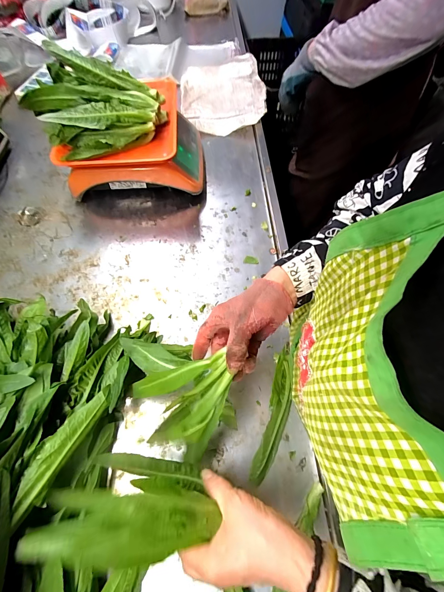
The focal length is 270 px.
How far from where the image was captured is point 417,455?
0.144 m

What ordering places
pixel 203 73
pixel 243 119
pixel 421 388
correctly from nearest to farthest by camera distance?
pixel 421 388
pixel 243 119
pixel 203 73

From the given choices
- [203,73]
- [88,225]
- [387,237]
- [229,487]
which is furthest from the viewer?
[203,73]

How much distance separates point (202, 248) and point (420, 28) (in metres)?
0.472

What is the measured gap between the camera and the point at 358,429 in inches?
7.00

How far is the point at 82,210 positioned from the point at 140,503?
0.565 meters

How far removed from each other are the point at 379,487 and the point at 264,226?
0.501 meters

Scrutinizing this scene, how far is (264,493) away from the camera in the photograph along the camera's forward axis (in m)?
0.367

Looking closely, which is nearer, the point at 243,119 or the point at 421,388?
the point at 421,388

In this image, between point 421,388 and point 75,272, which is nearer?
point 421,388

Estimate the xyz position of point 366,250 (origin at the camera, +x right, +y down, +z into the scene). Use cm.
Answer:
(11.4, -3.6, 21.3)

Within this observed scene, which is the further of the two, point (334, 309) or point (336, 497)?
point (334, 309)

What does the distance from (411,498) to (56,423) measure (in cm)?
37.3

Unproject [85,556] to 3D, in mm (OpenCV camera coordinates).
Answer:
(-110, 209, 217)

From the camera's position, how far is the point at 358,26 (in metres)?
0.445

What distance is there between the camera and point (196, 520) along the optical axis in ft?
0.868

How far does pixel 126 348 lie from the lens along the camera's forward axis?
0.414m

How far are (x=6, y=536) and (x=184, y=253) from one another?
45.7 cm

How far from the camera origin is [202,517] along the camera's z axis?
0.882ft

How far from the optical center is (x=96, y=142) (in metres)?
0.481

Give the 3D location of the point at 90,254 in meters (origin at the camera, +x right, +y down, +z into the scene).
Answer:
(-0.266, -0.083, 0.545)

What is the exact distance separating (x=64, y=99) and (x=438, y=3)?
1.964 ft

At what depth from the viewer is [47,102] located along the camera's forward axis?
19.05 inches
